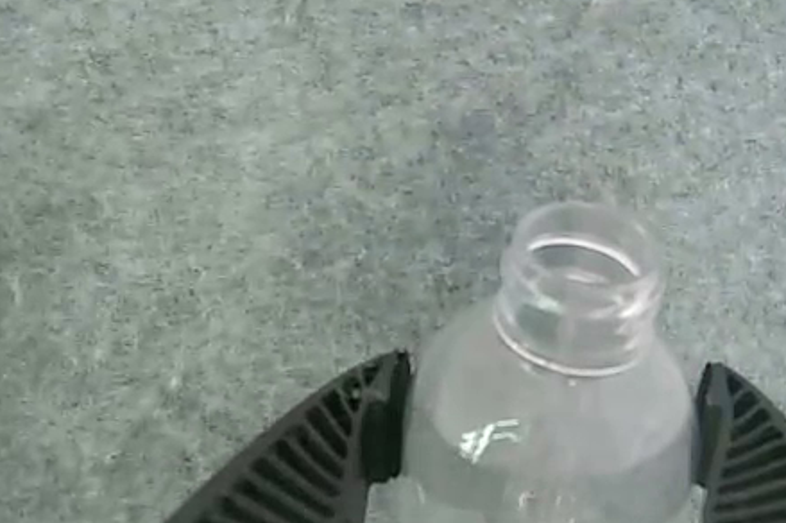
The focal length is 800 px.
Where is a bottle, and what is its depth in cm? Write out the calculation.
Location: (548, 450)
Endpoints: (406, 434), (692, 450)
Size in pixels = √((692 - 406)² + (450 - 434)²) = 286 px
Real size ≈ 4.5 cm
Distance = focal length · real size / size in pixels = 800 · 4.5 / 286 = 12.6 cm
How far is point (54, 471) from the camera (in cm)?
23.9
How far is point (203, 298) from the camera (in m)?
0.267
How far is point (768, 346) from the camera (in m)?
0.308
